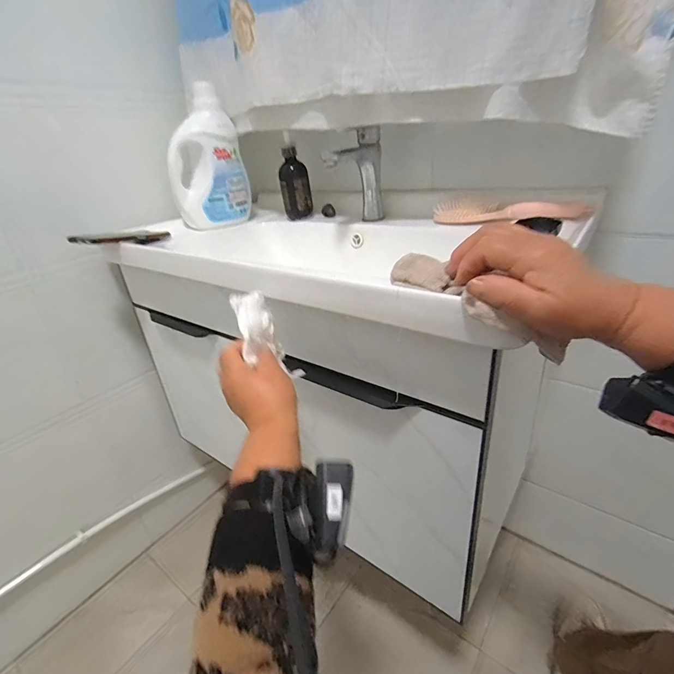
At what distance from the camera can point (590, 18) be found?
1.345 feet

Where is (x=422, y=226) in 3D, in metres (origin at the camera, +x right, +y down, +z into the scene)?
(0.158, -0.204, 0.680)

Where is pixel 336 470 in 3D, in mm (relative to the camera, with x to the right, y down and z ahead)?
(-1, 117, 324)

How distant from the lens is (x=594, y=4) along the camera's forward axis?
1.326ft

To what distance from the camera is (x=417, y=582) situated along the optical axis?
570 mm

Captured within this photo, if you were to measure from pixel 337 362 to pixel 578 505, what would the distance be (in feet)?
2.439

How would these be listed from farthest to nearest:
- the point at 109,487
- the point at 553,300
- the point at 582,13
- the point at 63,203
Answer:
the point at 109,487 → the point at 63,203 → the point at 582,13 → the point at 553,300

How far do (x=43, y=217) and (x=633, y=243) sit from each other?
1073 millimetres

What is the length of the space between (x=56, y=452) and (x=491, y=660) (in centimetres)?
107.3

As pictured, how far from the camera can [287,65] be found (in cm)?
64.6

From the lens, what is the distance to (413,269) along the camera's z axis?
34.9cm

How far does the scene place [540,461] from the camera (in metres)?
0.860

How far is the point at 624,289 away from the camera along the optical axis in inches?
10.30

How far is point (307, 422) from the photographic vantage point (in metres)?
0.573

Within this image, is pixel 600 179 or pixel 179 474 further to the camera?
pixel 179 474

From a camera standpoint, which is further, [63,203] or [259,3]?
[63,203]

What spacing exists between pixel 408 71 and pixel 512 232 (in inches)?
14.88

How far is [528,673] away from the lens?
71.5 centimetres

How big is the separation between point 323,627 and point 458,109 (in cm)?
99.4

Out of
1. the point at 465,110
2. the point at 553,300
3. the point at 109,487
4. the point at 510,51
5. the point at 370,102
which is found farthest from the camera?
the point at 109,487

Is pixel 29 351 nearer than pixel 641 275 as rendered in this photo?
No

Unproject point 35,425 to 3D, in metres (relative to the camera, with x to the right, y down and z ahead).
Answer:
(-0.720, 0.212, 0.886)

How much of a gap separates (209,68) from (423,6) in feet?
1.600
